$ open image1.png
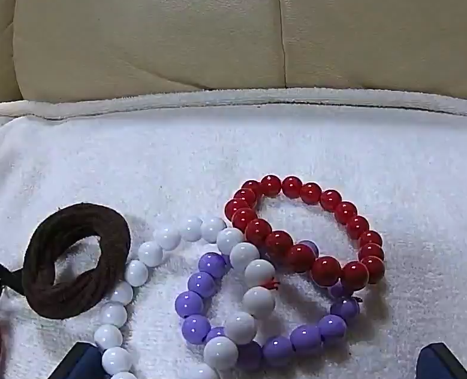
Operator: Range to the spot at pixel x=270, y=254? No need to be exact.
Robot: ~13 centimeters
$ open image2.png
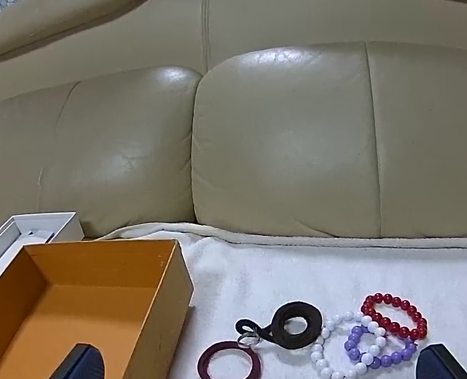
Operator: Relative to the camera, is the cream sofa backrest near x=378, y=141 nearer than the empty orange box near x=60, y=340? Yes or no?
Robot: no
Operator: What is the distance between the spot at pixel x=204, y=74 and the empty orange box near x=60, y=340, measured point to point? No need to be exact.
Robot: ~42 centimeters
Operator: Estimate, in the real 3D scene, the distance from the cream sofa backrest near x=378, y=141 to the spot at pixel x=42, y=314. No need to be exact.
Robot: ~42 centimeters
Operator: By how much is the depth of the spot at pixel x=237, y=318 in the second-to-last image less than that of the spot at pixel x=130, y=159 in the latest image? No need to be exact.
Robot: 41 centimeters
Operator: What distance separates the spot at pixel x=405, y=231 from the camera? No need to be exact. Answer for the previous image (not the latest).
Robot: ~14 centimeters
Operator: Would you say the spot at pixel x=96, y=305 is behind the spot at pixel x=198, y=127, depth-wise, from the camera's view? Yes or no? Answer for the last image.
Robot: no
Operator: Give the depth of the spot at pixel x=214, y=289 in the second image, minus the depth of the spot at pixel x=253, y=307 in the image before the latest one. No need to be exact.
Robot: 26 centimeters
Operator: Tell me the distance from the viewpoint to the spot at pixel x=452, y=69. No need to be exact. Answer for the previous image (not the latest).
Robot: ~23 centimeters
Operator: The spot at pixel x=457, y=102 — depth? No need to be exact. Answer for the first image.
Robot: ~23 centimeters
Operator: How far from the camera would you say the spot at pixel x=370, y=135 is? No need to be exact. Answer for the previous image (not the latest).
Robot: ~20 centimeters
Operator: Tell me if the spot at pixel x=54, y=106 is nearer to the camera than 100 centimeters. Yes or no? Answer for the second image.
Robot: yes
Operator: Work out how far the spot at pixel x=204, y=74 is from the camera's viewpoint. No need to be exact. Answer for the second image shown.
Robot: ~56 centimeters
